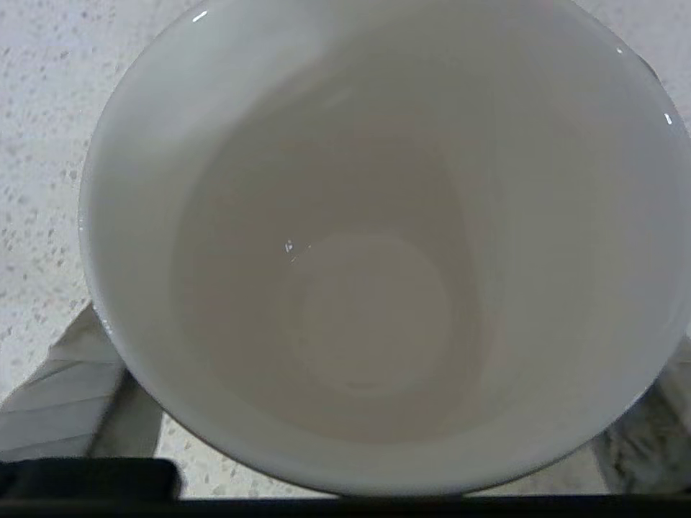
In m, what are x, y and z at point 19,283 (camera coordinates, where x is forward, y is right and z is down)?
(0.167, -0.122, 0.009)

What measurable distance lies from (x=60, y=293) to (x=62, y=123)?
0.07 metres

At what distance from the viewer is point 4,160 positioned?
0.591ft

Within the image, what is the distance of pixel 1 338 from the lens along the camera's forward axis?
163mm

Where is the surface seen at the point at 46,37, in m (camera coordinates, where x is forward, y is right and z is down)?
(0.195, -0.130, -0.097)

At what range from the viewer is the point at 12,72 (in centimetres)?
19.0

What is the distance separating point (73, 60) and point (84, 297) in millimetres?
104

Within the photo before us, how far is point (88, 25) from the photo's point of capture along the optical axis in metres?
0.20

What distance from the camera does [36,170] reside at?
0.18 m

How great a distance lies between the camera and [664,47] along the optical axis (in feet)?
0.63

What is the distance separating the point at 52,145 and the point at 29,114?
0.02 metres

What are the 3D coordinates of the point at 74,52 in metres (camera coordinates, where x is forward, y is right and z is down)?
(0.192, -0.116, -0.089)

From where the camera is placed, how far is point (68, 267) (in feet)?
0.56

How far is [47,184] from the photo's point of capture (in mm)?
177

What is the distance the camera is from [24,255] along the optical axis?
0.558ft

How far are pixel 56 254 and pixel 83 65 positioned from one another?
0.08 meters
